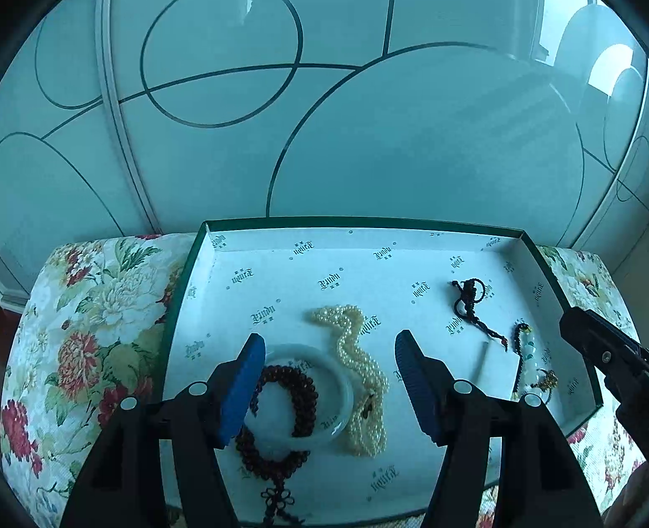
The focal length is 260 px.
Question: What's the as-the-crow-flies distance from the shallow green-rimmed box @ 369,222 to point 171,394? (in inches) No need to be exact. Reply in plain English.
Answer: The vector from the shallow green-rimmed box @ 369,222 to point 171,394 has a length of 8 inches.

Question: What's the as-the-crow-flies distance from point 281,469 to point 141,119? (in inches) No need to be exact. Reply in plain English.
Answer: The vector from point 281,469 to point 141,119 has a length of 12 inches.

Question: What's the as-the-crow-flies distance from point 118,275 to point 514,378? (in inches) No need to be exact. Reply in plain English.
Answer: The vector from point 118,275 to point 514,378 has a length of 15 inches.

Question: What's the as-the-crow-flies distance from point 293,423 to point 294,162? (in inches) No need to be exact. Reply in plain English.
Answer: The vector from point 293,423 to point 294,162 has a length of 9 inches.

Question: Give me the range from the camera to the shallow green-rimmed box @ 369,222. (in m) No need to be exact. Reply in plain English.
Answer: From where the picture was taken, the shallow green-rimmed box @ 369,222 is about 0.21 meters away.

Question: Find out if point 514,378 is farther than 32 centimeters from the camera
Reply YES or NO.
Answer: NO

